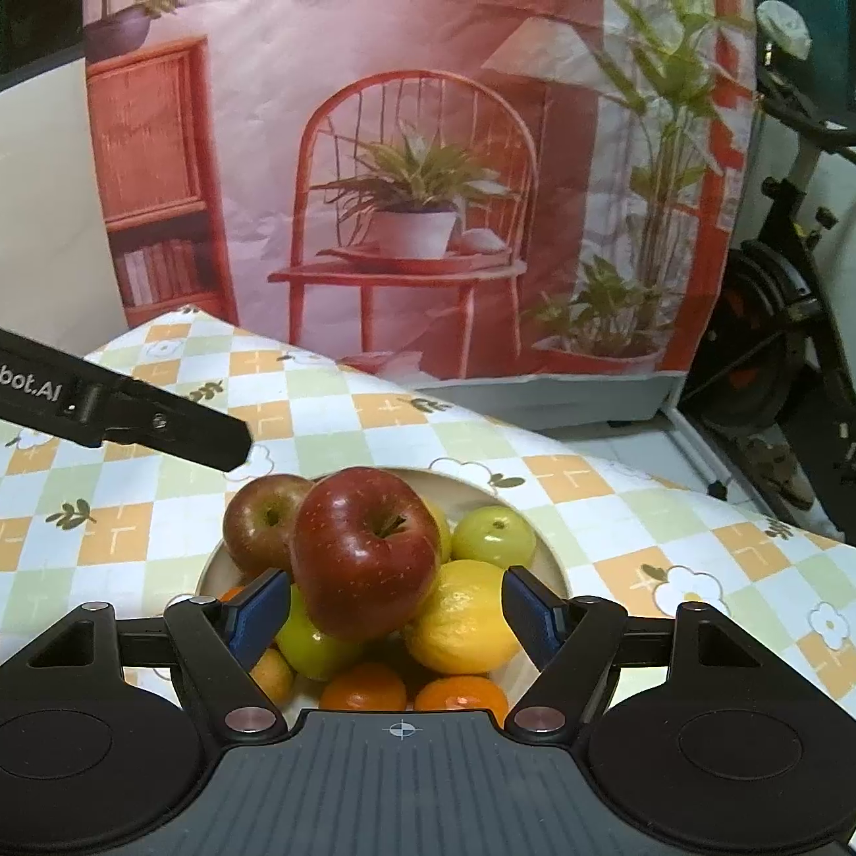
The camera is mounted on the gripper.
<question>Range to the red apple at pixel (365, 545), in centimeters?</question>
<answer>I'd estimate 17.1 cm.</answer>
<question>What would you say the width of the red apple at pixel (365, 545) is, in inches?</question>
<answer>Something like 2.2 in.</answer>
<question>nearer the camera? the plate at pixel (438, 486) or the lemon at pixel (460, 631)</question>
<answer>The lemon, I think.</answer>
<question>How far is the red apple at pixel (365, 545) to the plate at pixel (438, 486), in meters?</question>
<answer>Roughly 0.144 m in a straight line.</answer>
